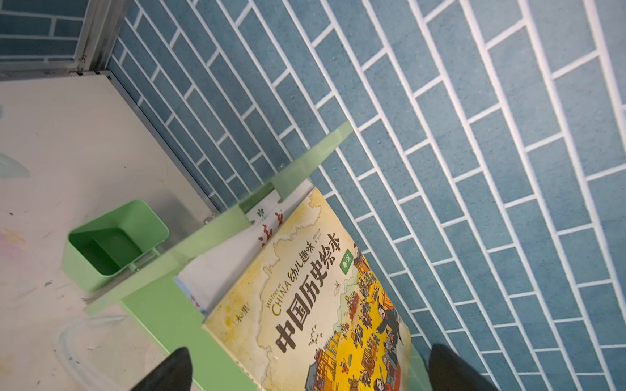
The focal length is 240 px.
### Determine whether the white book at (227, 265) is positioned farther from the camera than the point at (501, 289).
No

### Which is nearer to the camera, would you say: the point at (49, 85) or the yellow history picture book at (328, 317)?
The yellow history picture book at (328, 317)

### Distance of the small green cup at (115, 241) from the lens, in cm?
34.5 centimeters

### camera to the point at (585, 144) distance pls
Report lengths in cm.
29.4 centimeters

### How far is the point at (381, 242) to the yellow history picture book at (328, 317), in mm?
239 millimeters

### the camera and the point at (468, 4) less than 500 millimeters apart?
Yes

